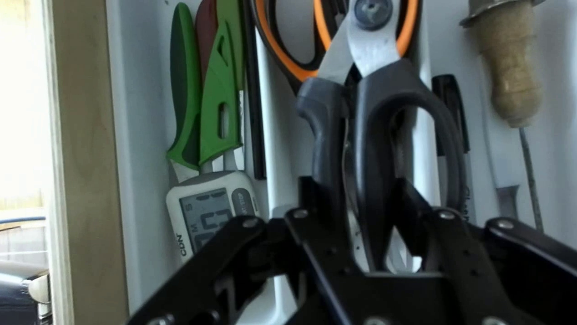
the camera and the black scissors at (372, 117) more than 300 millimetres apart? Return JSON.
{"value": false}
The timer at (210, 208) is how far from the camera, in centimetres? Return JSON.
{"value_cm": 23.3}
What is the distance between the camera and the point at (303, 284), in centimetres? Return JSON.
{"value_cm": 10.5}
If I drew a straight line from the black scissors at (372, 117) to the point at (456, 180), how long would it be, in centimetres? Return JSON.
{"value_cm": 4.9}
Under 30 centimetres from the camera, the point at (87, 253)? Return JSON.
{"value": true}
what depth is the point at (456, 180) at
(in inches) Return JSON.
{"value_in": 6.2}
